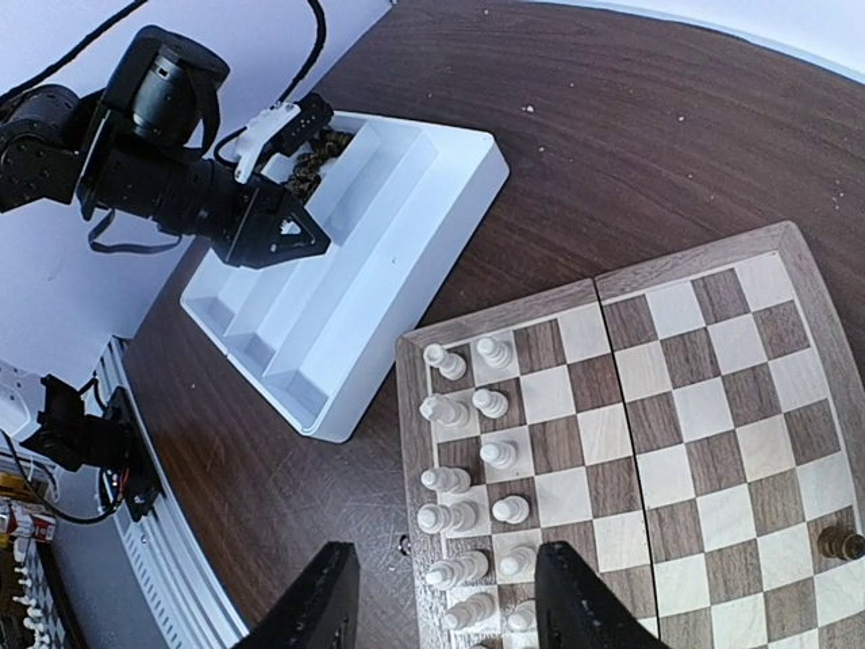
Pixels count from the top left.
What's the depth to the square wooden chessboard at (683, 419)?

Around 0.222 meters.

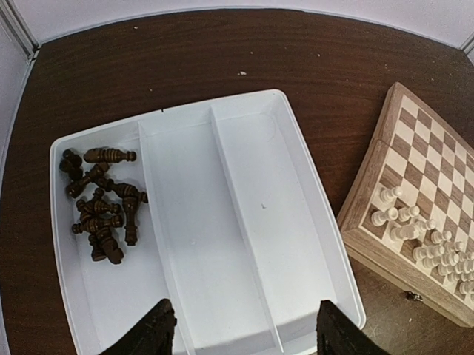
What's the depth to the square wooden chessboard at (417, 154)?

Around 0.284 meters.

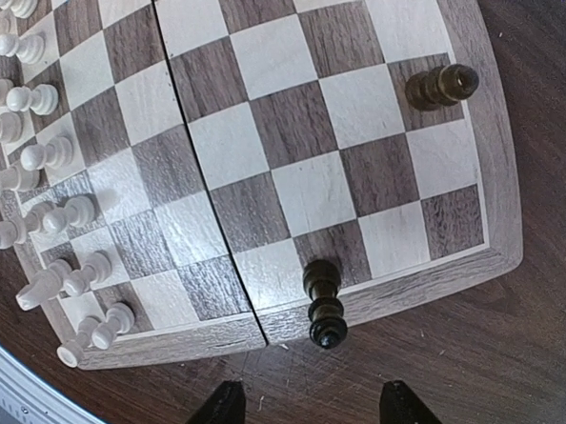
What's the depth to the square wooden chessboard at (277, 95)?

Around 0.125 meters.

